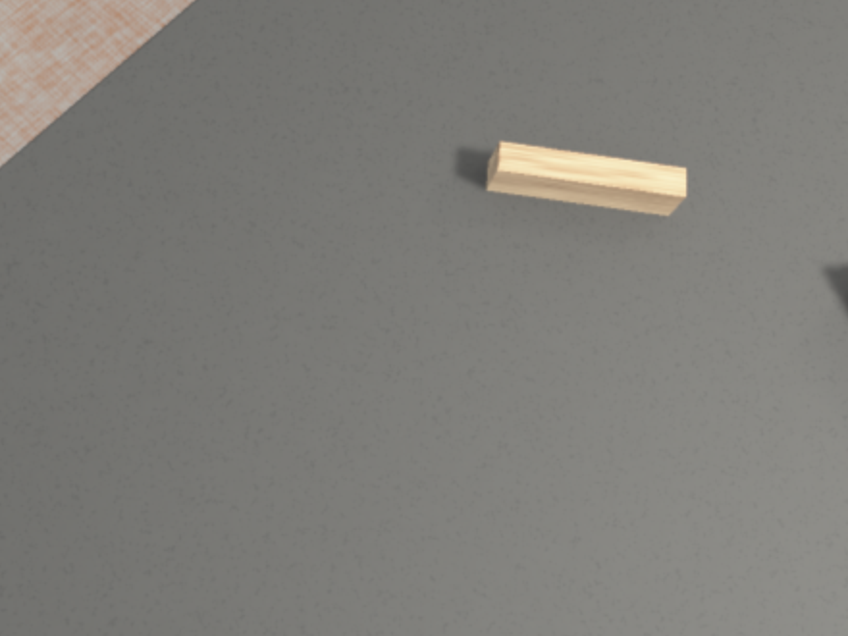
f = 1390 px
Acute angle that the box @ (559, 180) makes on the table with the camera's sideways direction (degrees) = 5
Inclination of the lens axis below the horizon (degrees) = 70
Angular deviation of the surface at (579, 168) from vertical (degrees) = 89
